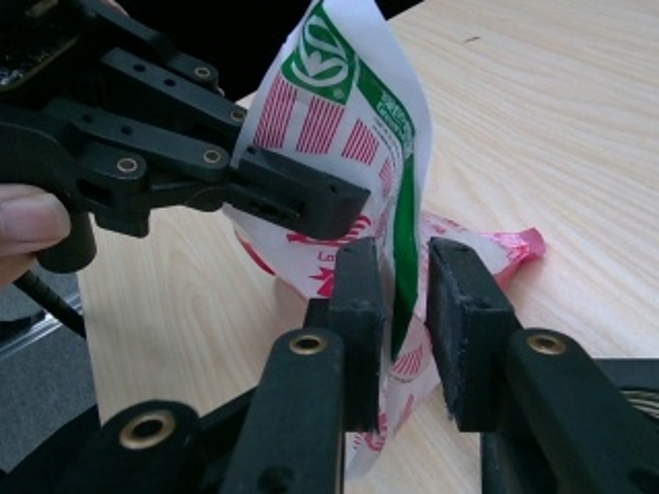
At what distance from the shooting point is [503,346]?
72 millimetres

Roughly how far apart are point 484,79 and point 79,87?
0.302 meters

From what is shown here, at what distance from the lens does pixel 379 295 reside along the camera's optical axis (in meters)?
0.077

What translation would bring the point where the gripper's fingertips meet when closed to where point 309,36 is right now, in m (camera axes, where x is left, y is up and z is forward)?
(0.022, 0.059, 0.000)

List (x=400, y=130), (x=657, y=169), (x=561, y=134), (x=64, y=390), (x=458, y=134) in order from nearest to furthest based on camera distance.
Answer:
(x=400, y=130) → (x=657, y=169) → (x=561, y=134) → (x=458, y=134) → (x=64, y=390)

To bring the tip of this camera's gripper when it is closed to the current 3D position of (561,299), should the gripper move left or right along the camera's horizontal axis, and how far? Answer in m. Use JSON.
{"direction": "right", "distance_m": 0.097}

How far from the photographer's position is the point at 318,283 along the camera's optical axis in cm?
17.5

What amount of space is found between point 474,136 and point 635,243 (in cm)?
13.1

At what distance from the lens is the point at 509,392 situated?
70 mm

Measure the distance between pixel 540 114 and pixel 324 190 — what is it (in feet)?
0.782

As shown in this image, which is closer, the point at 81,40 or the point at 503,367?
the point at 503,367

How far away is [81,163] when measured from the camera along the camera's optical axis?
120mm

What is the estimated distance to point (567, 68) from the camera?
1.073ft

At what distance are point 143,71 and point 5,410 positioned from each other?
1302 mm

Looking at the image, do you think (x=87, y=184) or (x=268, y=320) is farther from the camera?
(x=268, y=320)

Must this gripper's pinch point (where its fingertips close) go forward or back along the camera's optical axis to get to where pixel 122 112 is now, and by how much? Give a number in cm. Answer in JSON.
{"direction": "forward", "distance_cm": 4.1}

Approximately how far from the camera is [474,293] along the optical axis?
0.254ft

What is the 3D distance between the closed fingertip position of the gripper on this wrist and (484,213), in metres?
0.170

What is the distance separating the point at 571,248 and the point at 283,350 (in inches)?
8.32

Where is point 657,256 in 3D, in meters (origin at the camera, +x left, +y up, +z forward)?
(-0.164, -0.005, 0.210)

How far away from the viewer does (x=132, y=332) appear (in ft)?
0.938

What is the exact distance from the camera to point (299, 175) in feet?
0.442

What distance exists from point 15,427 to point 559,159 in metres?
1.287

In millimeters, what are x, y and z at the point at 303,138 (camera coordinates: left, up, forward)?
(7, 32, 133)

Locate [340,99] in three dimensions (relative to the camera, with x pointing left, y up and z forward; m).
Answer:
(-0.003, 0.039, 0.119)

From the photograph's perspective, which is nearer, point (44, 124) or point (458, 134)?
point (44, 124)

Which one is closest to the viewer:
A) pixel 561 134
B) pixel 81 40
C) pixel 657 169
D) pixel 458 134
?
pixel 81 40
